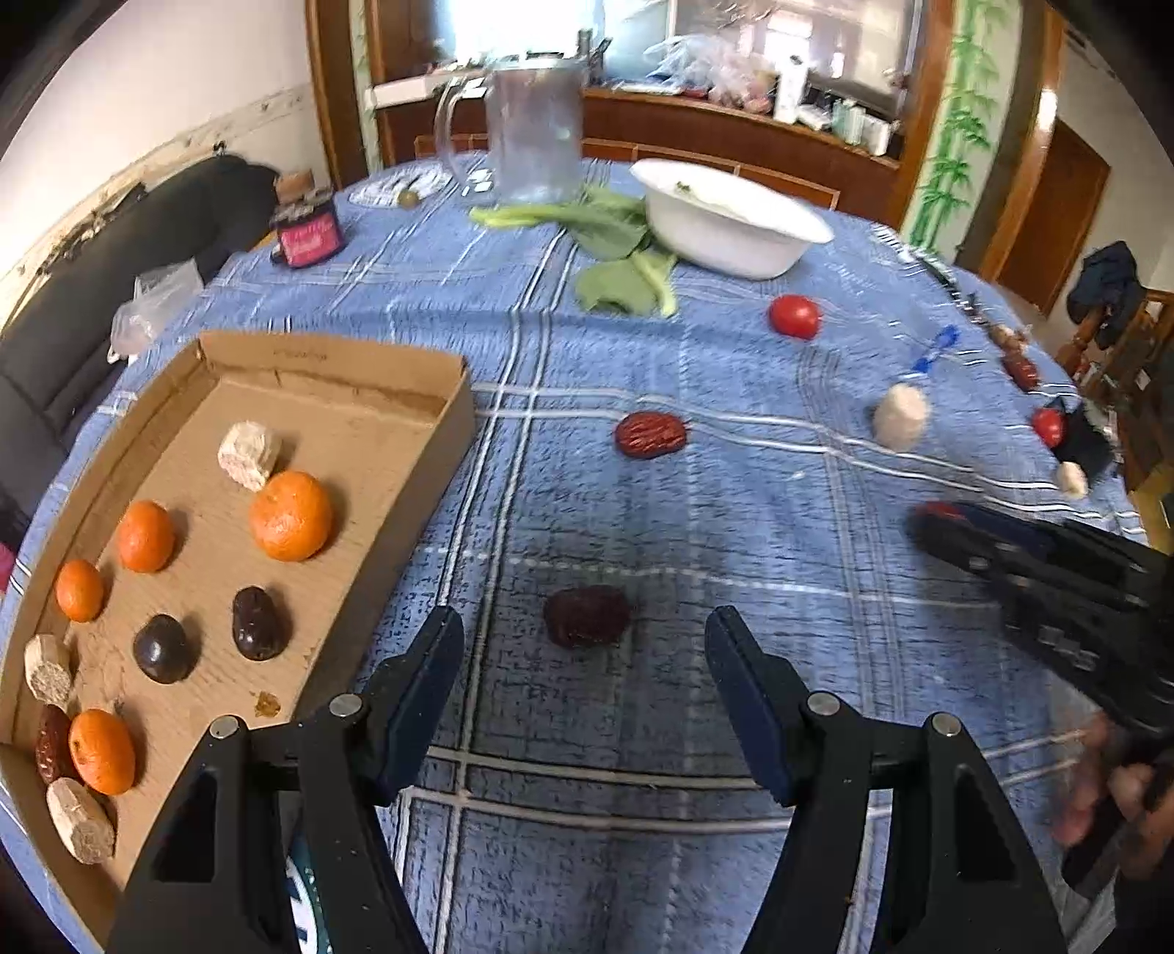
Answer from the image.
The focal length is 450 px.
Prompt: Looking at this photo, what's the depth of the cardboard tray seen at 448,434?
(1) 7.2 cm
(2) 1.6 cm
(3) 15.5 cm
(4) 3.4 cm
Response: 3

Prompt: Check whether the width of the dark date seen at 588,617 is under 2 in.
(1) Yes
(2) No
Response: 1

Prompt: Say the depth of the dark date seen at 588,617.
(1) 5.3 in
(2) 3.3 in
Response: 1

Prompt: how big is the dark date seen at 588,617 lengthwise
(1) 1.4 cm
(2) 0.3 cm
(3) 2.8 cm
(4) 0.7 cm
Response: 3

